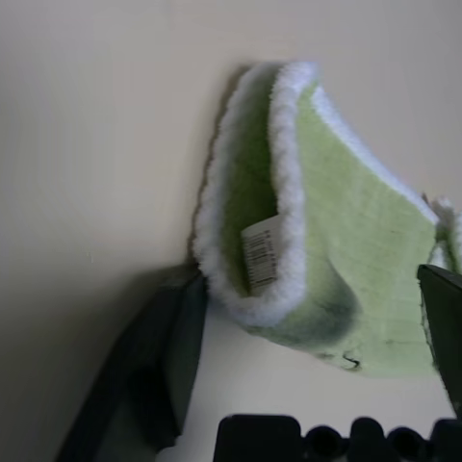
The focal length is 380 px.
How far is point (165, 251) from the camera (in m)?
0.123
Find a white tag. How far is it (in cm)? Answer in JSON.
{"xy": [260, 238], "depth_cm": 12.4}
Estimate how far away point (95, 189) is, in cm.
10.8
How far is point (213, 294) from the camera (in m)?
0.123
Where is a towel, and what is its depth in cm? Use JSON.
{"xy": [347, 228], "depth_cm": 18.0}
